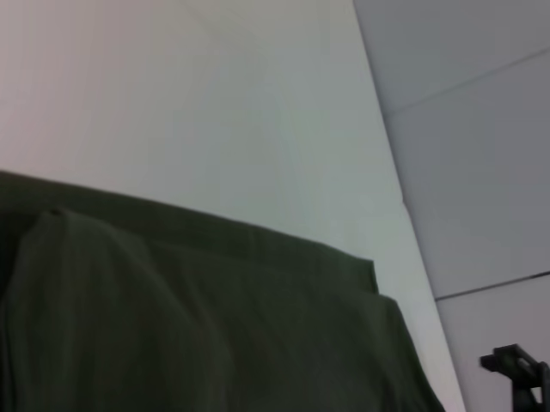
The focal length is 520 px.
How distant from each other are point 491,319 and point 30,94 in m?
0.83

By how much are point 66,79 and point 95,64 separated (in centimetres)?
3.2

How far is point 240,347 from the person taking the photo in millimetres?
342

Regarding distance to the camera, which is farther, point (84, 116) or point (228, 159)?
point (228, 159)

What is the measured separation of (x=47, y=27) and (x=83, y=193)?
9.6cm

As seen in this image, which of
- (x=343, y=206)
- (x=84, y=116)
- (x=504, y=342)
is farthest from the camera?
(x=504, y=342)

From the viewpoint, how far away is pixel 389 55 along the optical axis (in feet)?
3.54

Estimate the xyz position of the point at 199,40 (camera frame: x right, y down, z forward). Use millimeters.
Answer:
(-58, -142, 444)

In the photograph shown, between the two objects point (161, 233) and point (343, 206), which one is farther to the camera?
point (343, 206)

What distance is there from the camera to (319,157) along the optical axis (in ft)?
2.04

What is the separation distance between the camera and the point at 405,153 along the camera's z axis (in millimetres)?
1019

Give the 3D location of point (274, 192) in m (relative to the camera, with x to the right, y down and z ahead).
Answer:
(0.005, -0.015, 0.474)

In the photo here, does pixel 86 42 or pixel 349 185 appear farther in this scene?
pixel 349 185

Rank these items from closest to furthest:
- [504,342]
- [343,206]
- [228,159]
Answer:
[228,159]
[343,206]
[504,342]

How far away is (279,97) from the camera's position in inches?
22.37

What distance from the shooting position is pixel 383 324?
0.60 m

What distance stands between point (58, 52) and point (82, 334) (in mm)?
152

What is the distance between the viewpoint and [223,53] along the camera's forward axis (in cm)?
47.7

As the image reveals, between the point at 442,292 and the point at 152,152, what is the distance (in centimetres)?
73.1

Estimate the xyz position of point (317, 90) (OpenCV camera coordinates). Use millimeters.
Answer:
(65, -160, 706)

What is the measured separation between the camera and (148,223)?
11.92 inches

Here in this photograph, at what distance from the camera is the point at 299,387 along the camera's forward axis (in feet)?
1.29

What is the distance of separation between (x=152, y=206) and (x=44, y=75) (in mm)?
90
